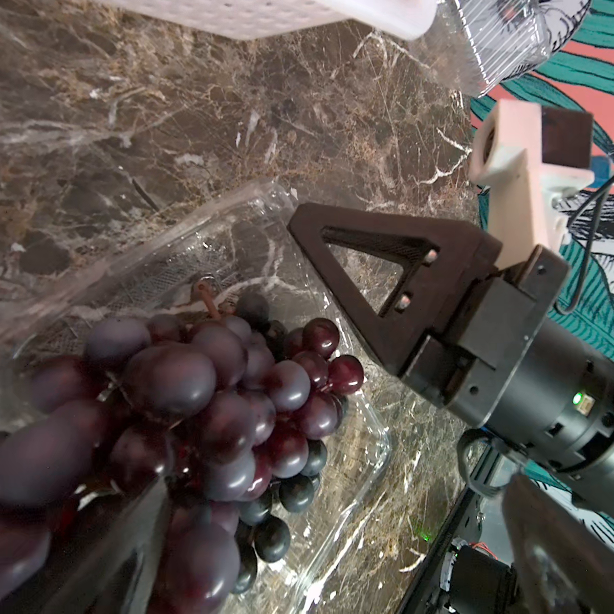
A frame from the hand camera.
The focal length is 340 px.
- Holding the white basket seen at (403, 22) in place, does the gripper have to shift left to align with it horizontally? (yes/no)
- No
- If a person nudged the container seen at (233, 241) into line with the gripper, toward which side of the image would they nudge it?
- Right
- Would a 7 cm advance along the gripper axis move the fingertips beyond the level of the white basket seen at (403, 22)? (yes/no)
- No
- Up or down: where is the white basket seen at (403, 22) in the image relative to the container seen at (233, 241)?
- Up
